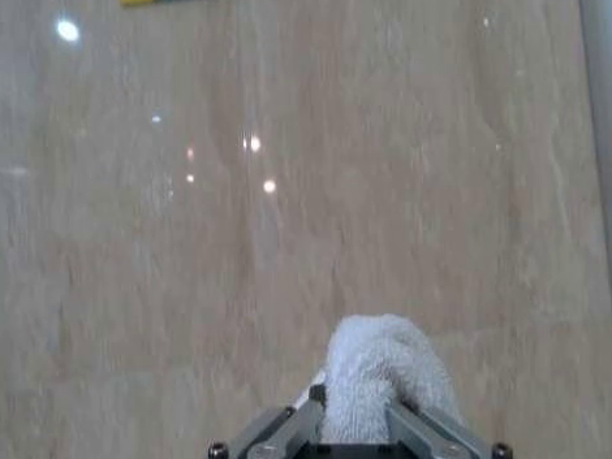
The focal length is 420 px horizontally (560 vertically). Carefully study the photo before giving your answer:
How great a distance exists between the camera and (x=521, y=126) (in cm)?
31.1

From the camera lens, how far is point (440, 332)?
0.298 meters

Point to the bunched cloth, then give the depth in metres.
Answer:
(374, 375), 0.171 metres

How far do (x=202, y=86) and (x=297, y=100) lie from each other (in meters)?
0.072

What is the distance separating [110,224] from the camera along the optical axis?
31.7cm

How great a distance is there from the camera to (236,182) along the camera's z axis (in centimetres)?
31.6

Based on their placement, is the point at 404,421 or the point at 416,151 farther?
the point at 416,151

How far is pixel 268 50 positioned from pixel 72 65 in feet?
0.487

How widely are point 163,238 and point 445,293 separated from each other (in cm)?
20.7

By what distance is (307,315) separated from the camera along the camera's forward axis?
0.304 metres

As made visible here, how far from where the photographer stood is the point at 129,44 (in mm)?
332

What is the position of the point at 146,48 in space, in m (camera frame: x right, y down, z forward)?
(-0.119, -0.102, 0.331)

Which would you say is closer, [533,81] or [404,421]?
[404,421]

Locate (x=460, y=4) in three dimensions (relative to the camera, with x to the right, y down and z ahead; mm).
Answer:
(117, -127, 323)

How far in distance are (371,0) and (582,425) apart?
27.8 centimetres

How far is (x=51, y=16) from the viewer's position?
337 mm

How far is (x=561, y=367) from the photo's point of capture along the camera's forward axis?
291mm
